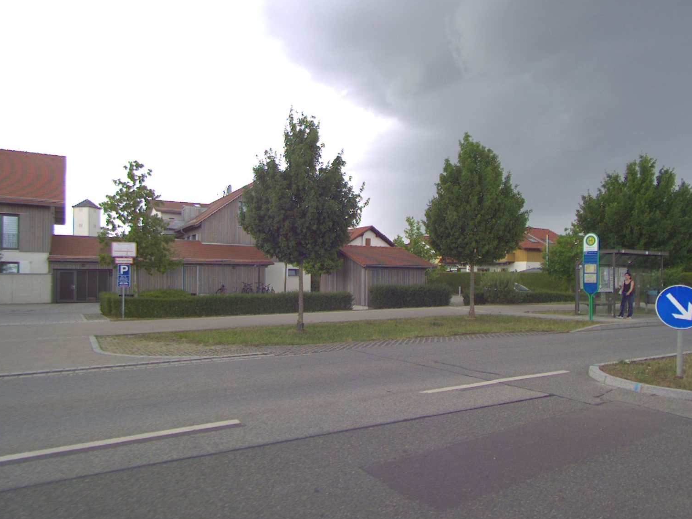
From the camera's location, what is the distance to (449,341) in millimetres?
10174

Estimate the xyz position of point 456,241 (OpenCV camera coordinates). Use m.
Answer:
(4.06, -0.63, 16.91)

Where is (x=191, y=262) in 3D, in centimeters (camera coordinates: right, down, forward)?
(-1159, 20, 3294)

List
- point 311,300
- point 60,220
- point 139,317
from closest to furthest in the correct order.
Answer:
point 139,317
point 311,300
point 60,220

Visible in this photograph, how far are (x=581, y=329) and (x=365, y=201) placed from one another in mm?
7143

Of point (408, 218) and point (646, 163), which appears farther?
point (408, 218)

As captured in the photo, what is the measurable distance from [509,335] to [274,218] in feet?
22.3

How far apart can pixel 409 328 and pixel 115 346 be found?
8.08 m

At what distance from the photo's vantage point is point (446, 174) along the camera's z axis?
17.4 meters

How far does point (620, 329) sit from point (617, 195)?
1056 centimetres

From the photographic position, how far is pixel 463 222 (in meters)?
16.8

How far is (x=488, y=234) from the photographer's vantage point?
16.5 meters

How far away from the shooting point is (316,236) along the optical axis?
12757 millimetres

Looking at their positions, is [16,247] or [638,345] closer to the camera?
[638,345]

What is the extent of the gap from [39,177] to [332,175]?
83.6 ft

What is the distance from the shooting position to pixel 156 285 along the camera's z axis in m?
30.1

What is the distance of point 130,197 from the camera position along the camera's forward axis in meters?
16.4

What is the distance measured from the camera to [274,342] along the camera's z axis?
35.4ft

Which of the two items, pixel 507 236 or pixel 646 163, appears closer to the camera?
pixel 507 236

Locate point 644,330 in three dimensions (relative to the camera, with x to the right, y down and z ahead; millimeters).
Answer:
(8416, 1932, 13223)

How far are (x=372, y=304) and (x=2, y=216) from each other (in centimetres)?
2367

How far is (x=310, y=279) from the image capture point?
47.1 meters

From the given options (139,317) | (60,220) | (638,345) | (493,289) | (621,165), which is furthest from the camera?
(60,220)
